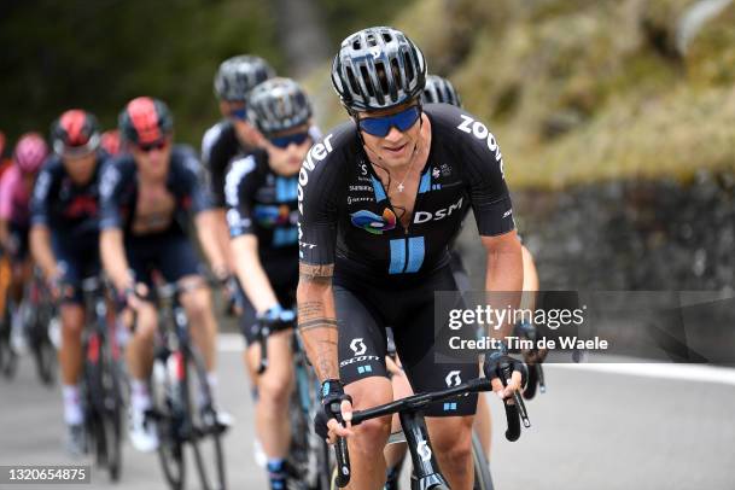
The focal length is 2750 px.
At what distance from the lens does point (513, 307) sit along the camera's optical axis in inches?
373

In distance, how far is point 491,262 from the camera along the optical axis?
9594 millimetres

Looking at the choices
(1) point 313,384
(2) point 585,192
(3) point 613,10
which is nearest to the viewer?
(1) point 313,384

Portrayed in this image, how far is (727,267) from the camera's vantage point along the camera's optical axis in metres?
18.9

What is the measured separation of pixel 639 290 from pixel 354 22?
24.4 metres

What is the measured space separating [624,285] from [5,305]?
8.00 metres

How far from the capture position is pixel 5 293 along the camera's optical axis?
26251mm

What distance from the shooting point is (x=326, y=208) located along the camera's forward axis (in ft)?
30.8

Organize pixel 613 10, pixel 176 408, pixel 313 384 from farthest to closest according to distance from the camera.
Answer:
pixel 613 10
pixel 176 408
pixel 313 384

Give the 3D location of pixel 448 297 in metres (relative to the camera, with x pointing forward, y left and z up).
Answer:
(10.44, -0.31, -0.20)

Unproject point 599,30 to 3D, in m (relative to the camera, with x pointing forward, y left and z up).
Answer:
(24.84, -2.10, 1.94)

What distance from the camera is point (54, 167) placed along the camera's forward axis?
1823 cm

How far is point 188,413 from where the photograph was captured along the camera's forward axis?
49.3ft

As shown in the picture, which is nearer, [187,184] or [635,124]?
[187,184]

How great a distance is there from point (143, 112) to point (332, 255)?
6.47 metres

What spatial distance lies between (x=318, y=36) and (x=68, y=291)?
977 inches

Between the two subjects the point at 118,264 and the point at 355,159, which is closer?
the point at 355,159

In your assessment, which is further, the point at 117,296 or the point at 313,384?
the point at 117,296

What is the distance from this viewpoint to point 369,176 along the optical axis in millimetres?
9516

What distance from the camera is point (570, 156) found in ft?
73.9

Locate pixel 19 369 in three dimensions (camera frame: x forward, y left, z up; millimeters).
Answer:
(26423, 3344, -1202)

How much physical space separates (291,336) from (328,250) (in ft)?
11.7

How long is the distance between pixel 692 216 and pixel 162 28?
23.9 metres
